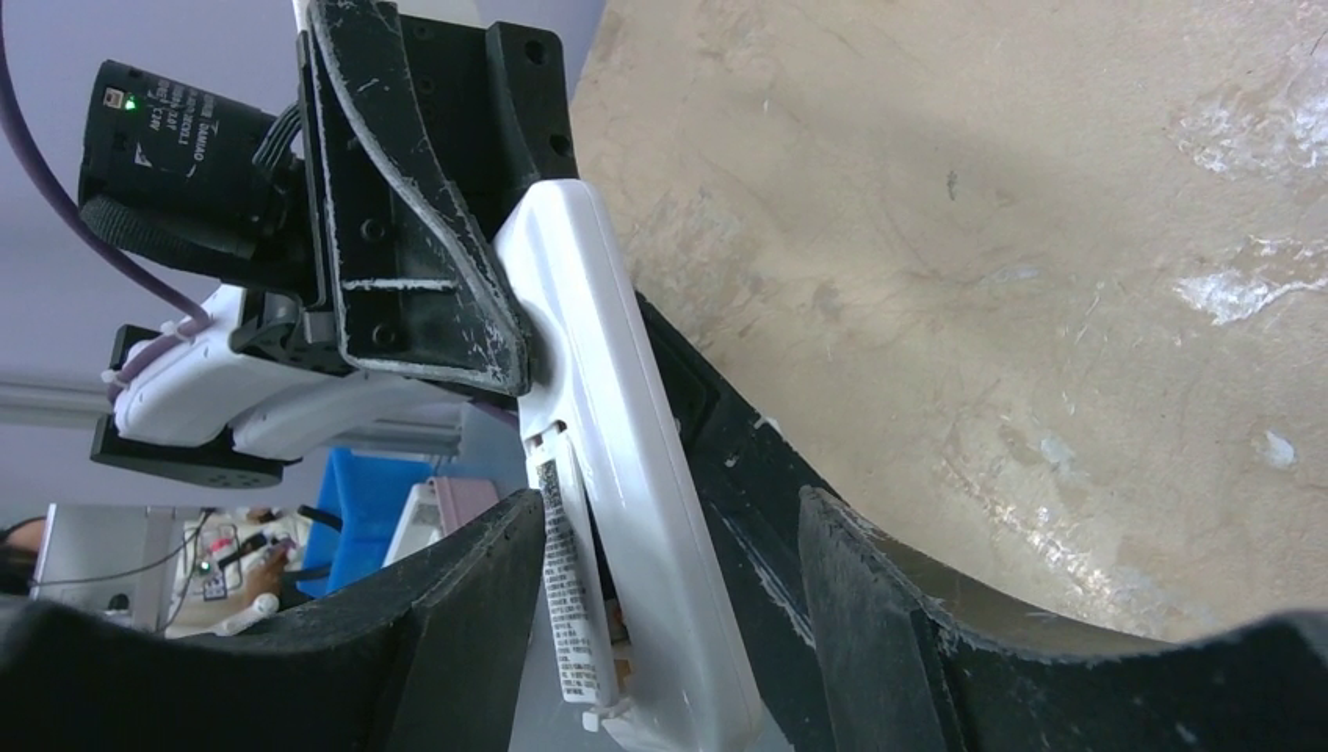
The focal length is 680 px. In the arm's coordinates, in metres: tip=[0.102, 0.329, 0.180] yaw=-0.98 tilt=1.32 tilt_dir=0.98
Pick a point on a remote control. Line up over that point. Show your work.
Remote control: at (635, 470)
Where the gripper would land: (667, 506)
Error right in the image ≈ 0.003 m
Error up in the image ≈ 0.006 m
Image right, in the arm's axes = (cos(yaw), sin(yaw)) = (cos(-0.98), sin(-0.98)) = (0.557, -0.830)
Image up, in the arm's axes = (-sin(yaw), cos(yaw)) = (0.830, 0.557)
Move = error right · image right + error up · image up = 0.003 · (0.557, -0.830) + 0.006 · (0.830, 0.557) = (0.007, 0.001) m
Goal = tip + move = (0.102, 0.329) + (0.007, 0.001) = (0.109, 0.330) m
Length of the move = √(0.007² + 0.001²) = 0.007 m
Lined up to begin with (within 0.02 m)? 0.007 < 0.02, so yes
